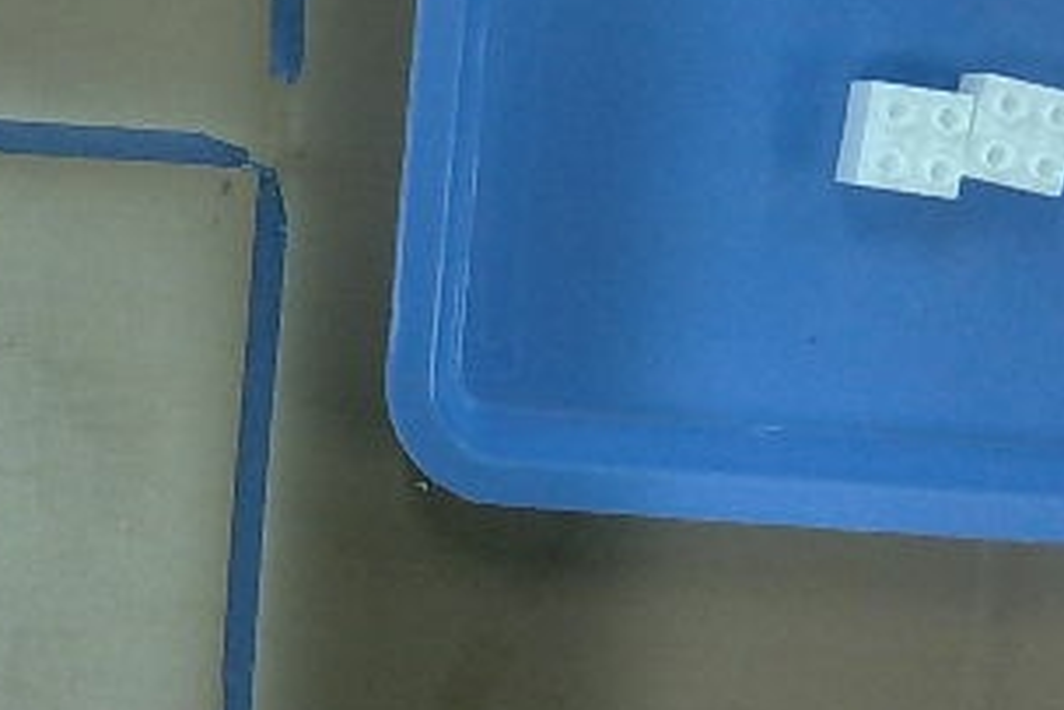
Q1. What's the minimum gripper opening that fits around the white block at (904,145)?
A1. 3.7 centimeters

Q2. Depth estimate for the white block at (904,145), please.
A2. 49.4 centimeters

